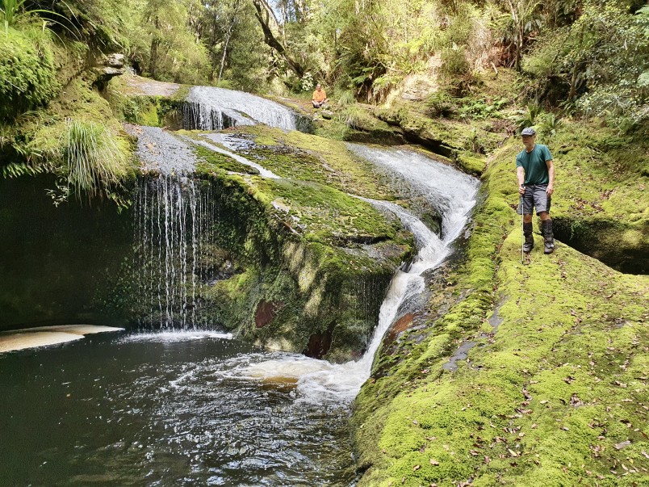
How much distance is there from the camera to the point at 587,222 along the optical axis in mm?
7473

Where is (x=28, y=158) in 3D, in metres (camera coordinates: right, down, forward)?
(-5.28, -1.51, 7.14)

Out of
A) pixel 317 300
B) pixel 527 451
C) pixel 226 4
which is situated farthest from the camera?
pixel 226 4

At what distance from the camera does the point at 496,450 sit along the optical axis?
3174 millimetres

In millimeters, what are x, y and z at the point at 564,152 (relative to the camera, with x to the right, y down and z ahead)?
(5760, -2188, 9609)

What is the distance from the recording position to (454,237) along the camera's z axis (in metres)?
8.73

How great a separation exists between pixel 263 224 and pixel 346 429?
4.59 metres

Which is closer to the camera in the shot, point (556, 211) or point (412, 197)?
point (556, 211)

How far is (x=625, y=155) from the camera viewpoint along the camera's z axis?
852 cm

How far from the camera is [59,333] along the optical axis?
8.20m

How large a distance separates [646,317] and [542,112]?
944 cm

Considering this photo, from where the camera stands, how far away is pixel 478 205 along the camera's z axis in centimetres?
946

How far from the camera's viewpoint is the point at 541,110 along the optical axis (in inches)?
487

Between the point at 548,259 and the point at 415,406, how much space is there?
3.80 m

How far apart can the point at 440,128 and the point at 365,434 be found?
12251 millimetres

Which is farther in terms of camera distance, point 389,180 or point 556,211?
point 389,180

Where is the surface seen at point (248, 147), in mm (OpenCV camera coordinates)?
(-2098, -2641, 11016)

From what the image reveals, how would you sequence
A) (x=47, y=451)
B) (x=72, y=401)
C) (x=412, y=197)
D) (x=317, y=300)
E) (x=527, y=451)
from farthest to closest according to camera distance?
(x=412, y=197) > (x=317, y=300) > (x=72, y=401) > (x=47, y=451) > (x=527, y=451)

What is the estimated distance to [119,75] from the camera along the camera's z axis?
10.9 m

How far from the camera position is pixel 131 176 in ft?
26.7

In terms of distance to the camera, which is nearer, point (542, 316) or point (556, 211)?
point (542, 316)

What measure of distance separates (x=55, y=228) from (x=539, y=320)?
8.70 metres

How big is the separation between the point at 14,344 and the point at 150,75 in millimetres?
19355
